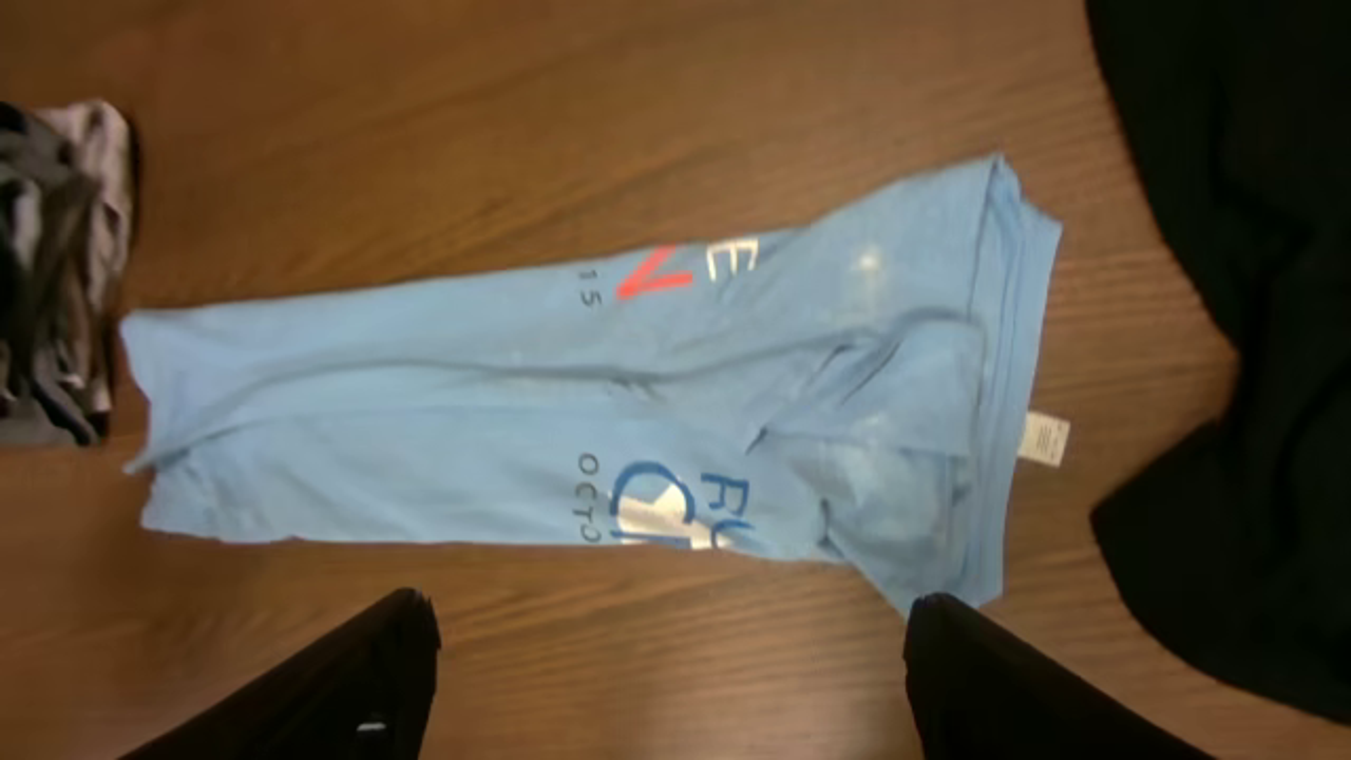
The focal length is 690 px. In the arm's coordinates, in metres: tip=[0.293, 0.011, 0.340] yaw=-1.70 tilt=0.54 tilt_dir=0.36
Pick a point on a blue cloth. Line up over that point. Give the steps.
Blue cloth: pixel (748, 393)
Spot straight below the gripper: (820, 455)
Error right in the image: about -0.046 m
Error up in the image: about 0.039 m
Image right, in the arm's axes = (cos(yaw), sin(yaw)) = (cos(-1.70), sin(-1.70)) = (-0.129, -0.992)
Image up, in the arm's axes = (-sin(yaw), cos(yaw)) = (0.992, -0.129)
Move = error right * image right + error up * image up = -0.046 * (-0.129, -0.992) + 0.039 * (0.992, -0.129) = (0.045, 0.041) m
Target = tip + move = (0.293, 0.011) + (0.045, 0.041) = (0.338, 0.052) m
Length of the move = sqrt(0.045^2 + 0.041^2) = 0.061 m
Already lined up (within 0.02 m)? 0.061 >= 0.02, so no
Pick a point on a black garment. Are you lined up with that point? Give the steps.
Black garment: pixel (1221, 528)
Spot straight below the gripper: (820, 455)
Error right in the image: about 0.203 m
Error up in the image: about -0.031 m
Image right, in the arm's axes = (cos(yaw), sin(yaw)) = (cos(-1.70), sin(-1.70)) = (-0.129, -0.992)
Image up, in the arm's axes = (-sin(yaw), cos(yaw)) = (0.992, -0.129)
Move = error right * image right + error up * image up = 0.203 * (-0.129, -0.992) + (-0.031) * (0.992, -0.129) = (-0.057, -0.197) m
Target = tip + move = (0.293, 0.011) + (-0.057, -0.197) = (0.236, -0.186) m
Length of the move = sqrt((-0.057)^2 + (-0.197)^2) = 0.205 m
Lined up (within 0.02 m)? 0.205 >= 0.02, so no
